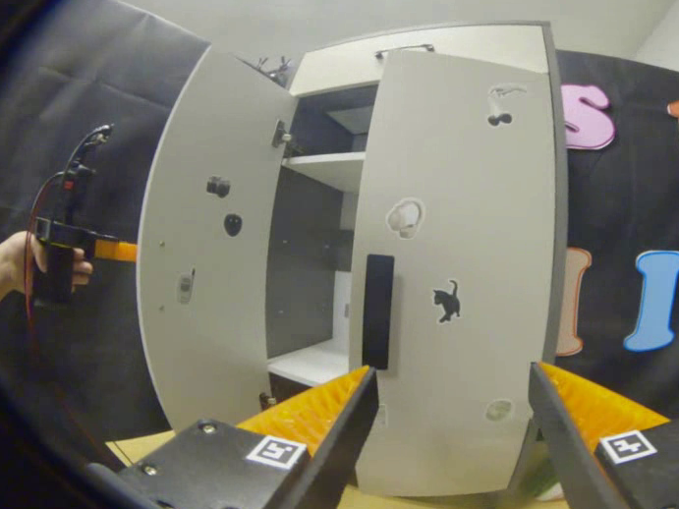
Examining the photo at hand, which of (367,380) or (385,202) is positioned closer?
(367,380)

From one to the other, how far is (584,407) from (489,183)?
35.8cm

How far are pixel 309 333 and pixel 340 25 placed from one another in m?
2.280

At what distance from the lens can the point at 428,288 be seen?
15.57 inches

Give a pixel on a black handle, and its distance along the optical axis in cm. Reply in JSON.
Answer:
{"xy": [377, 311], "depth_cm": 39.9}

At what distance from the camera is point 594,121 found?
0.552 metres

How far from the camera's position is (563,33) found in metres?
1.249

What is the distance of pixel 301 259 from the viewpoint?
0.715 meters

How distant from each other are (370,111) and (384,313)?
0.513 meters

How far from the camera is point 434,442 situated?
15.54 inches

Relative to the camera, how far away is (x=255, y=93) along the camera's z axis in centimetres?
48.7

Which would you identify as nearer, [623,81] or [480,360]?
[480,360]

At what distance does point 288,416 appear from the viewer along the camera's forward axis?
0.111m

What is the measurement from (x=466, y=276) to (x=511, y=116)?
0.269 meters

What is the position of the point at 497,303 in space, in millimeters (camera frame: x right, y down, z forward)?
(199, 75, 363)

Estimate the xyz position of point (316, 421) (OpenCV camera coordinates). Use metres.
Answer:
(-0.014, 0.071, 0.107)

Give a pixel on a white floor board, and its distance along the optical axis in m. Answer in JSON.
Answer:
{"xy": [311, 363], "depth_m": 0.669}

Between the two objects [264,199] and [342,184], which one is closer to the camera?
[264,199]

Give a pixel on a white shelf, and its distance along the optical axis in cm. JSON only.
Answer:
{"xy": [320, 163], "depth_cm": 57.9}

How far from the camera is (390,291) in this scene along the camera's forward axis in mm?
394

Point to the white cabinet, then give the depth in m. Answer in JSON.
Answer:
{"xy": [330, 70], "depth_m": 0.557}
